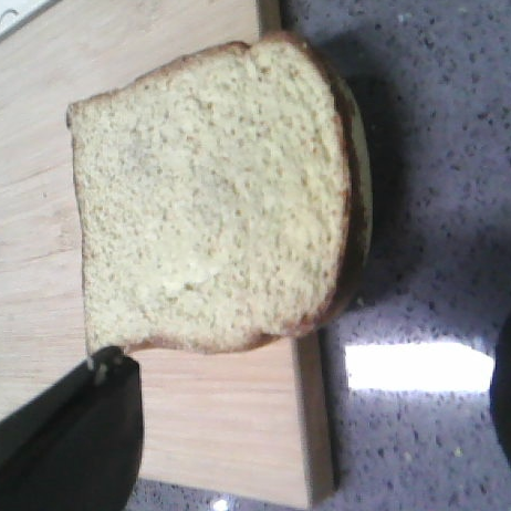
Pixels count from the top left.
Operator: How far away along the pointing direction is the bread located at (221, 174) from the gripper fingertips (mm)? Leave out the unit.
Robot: 97
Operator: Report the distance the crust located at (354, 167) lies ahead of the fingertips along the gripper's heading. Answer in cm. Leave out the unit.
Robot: 7.1
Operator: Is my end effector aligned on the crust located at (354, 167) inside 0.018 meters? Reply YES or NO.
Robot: NO
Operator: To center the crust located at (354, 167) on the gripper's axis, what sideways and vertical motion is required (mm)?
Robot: right: 13 and up: 30
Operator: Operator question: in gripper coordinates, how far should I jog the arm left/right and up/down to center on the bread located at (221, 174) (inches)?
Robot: left: 1.3 and up: 0.8
